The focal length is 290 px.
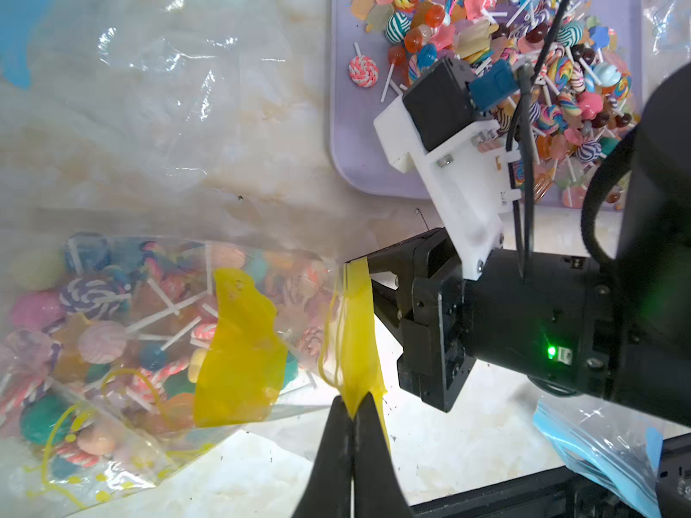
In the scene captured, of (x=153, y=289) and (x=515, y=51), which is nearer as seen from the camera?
(x=153, y=289)

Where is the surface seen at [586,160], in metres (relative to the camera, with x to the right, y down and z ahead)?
(0.263, -0.101, 0.312)

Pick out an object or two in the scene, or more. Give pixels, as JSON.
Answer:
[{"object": "yellow zip strip", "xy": [352, 342]}]

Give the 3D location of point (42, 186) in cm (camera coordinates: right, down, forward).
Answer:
(-17.8, -4.0, 17.0)

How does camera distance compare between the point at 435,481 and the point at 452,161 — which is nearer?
the point at 452,161

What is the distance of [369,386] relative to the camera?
3.59 inches

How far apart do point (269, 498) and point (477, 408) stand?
191 millimetres

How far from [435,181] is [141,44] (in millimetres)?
206

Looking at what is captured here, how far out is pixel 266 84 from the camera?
210mm

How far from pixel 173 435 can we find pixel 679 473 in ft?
1.868

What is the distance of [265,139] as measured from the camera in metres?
0.210

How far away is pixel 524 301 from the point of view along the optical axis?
13.1 centimetres

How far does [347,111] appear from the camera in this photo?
22.8 centimetres

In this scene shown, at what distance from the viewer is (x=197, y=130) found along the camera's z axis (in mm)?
196

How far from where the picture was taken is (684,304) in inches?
3.11

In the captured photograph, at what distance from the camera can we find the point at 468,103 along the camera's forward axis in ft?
0.404

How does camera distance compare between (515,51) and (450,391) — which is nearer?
(450,391)

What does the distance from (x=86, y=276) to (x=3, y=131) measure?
88mm
